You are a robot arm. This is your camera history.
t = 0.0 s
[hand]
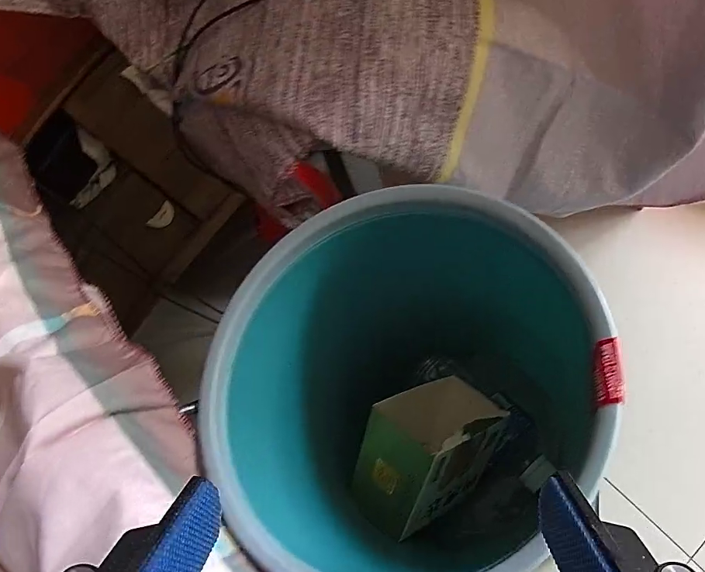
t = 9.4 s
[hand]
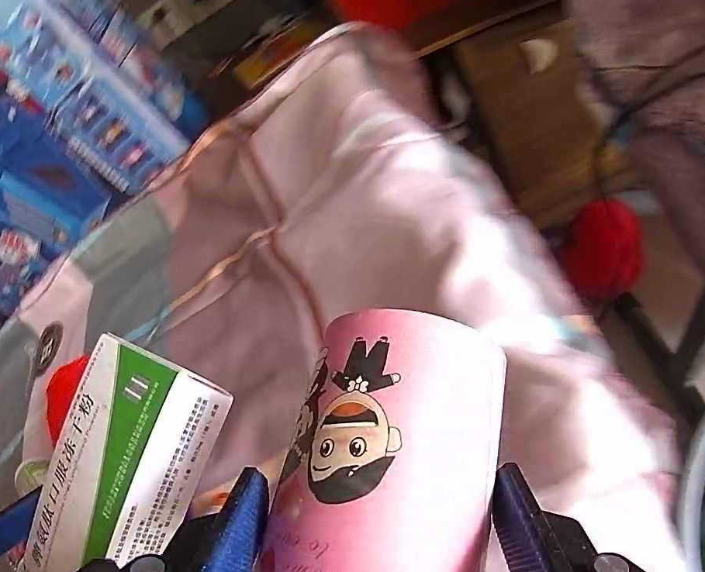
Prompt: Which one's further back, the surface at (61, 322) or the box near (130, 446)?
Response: the surface at (61, 322)

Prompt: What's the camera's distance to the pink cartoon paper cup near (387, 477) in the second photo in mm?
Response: 91 millimeters

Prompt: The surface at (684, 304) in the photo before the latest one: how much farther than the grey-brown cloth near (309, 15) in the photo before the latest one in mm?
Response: 255 millimeters

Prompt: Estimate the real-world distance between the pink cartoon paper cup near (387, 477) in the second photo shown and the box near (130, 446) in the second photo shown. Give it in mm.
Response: 110 millimeters

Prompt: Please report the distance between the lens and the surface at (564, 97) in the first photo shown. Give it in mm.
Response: 332 millimeters

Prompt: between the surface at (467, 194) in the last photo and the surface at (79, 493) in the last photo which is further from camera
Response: the surface at (467, 194) in the last photo

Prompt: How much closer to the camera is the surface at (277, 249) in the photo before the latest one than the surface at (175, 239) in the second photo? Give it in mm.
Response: 213 millimeters

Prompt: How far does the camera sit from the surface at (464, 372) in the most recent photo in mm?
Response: 107 millimeters

